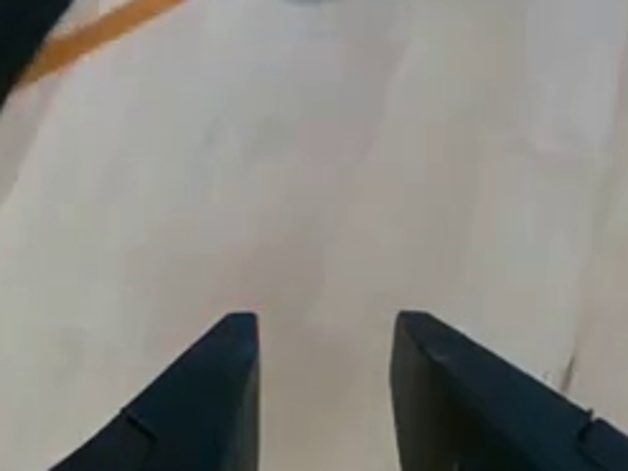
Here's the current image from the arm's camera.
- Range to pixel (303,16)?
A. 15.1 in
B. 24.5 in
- A.
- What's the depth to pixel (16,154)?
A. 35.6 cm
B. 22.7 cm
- A.
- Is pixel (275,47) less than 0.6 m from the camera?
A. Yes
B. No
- A.
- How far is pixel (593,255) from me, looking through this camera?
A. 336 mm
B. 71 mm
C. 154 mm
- A.
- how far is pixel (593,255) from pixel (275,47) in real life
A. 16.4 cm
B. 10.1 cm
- A.
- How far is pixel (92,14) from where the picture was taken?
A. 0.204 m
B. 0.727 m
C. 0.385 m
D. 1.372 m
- C.
